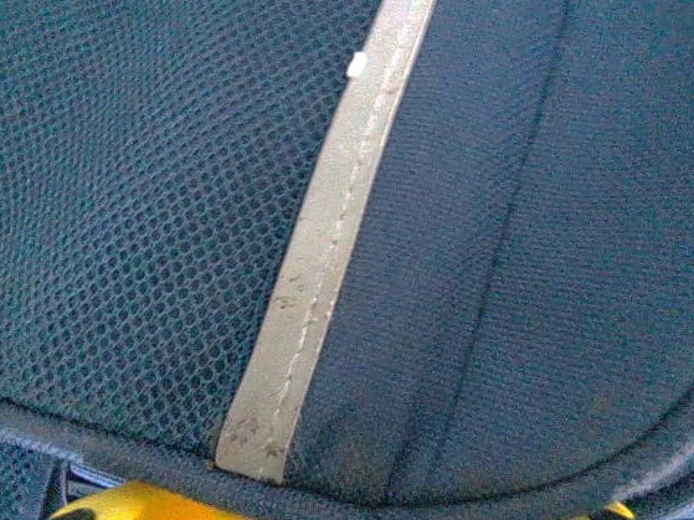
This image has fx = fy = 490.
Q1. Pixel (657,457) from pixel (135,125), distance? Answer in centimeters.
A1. The distance is about 9.9 centimeters.

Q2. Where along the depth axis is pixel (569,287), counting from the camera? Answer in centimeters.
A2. Estimated at 7.5 centimeters.

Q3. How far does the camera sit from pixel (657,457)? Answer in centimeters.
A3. Close to 6.2 centimeters.

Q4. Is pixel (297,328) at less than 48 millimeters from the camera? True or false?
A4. false

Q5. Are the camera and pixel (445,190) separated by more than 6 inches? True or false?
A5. false

